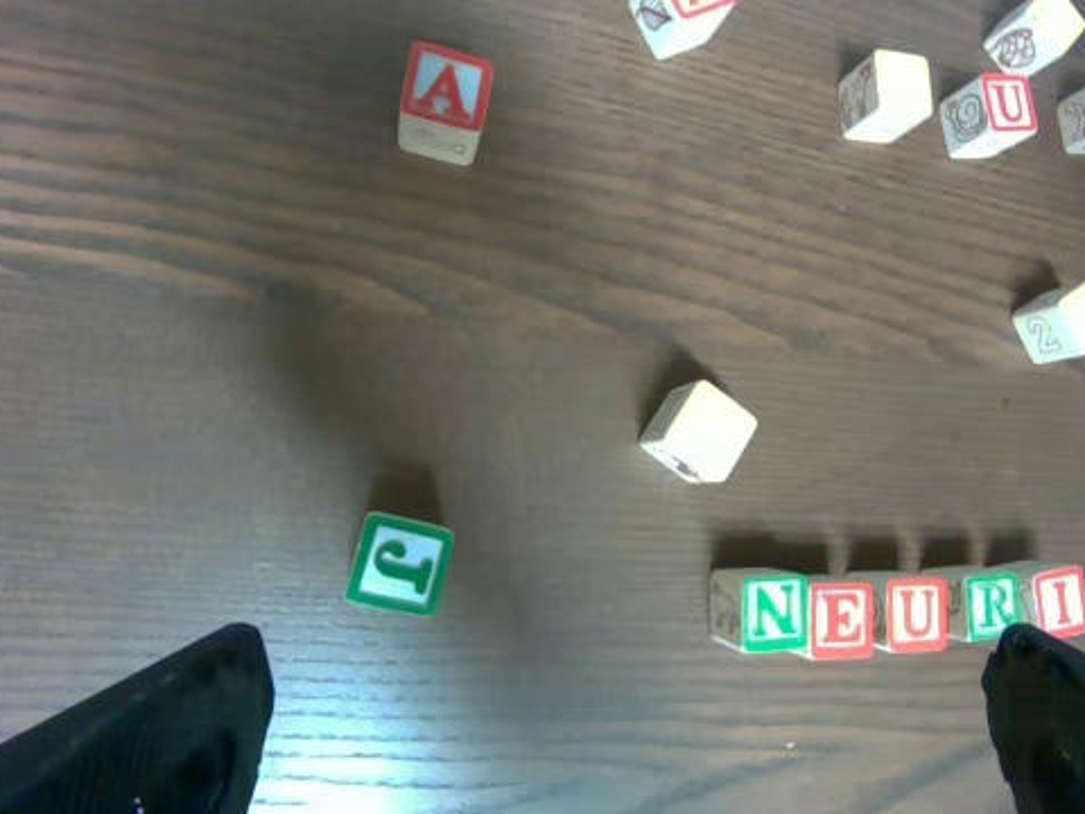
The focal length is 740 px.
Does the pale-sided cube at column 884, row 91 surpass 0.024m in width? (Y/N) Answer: Y
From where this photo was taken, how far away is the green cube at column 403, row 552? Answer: About 0.248m from the camera.
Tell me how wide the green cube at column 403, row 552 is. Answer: Somewhere near 0.029m.
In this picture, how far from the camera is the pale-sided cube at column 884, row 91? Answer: About 0.333m.
